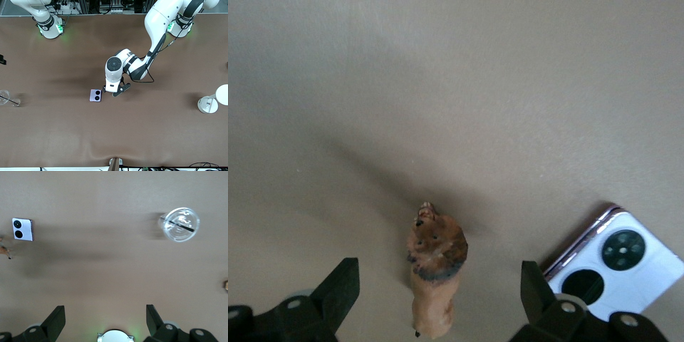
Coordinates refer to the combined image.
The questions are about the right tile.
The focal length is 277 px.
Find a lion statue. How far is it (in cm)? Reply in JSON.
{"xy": [435, 273], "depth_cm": 15.1}
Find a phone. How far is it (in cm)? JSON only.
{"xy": [616, 260], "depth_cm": 19.4}
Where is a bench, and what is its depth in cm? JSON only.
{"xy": [456, 86], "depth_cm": 18.2}
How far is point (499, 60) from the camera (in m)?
0.179
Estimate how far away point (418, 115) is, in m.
0.186
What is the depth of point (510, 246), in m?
0.206
